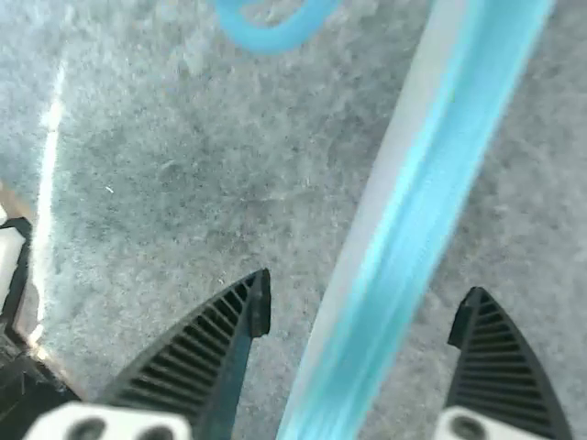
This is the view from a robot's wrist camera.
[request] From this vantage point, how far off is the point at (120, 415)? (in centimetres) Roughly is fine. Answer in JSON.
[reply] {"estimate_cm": 7}
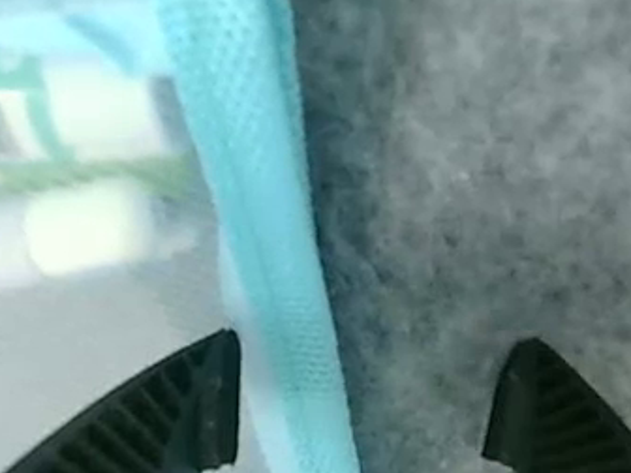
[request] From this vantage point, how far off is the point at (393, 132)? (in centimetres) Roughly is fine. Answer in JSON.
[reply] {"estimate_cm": 10}
